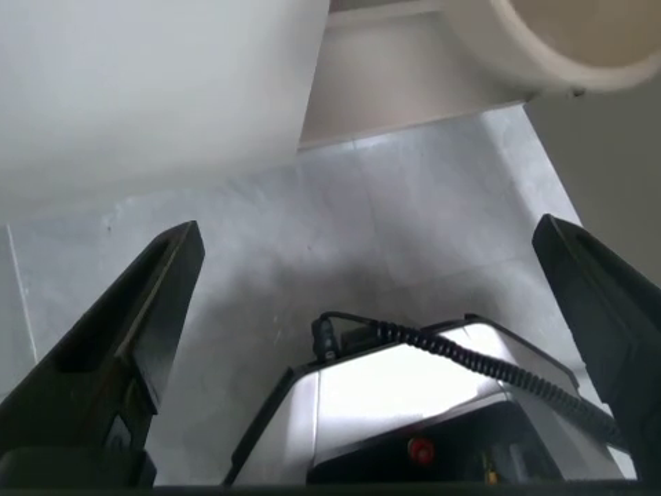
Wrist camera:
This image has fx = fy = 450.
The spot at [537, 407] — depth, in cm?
About 51.9cm.
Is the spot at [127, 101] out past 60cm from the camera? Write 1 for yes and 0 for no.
0
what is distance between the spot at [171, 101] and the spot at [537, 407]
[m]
Close to 0.508m.
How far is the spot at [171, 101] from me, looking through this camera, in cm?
It's 37.8cm away.
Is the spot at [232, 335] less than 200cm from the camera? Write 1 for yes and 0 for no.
1
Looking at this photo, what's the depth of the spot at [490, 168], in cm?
I'd say 82.4cm.
